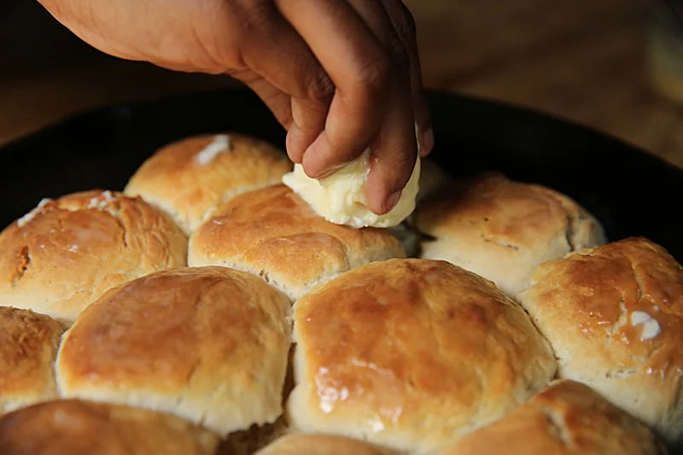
What distance is there between the spot at pixel x=655, y=389 and the golden brown biscuit located at x=412, y=354 (mm)?
81 mm
Is the golden brown biscuit located at x=412, y=354 at a shallower depth than the spot at pixel x=604, y=174? Answer yes or no.
Yes
Distance, the spot at pixel x=604, y=174 to the spot at pixel x=583, y=344 (mm)?
139 mm
What's the camera's distance to the spot at pixel x=351, y=327 (mm)?
355 mm
Is the spot at pixel x=655, y=389 nearer than 800 mm to the camera or not? Answer yes or no.
Yes
How far from the camera would you say the spot at pixel x=583, y=344 is (mm)?
366 mm
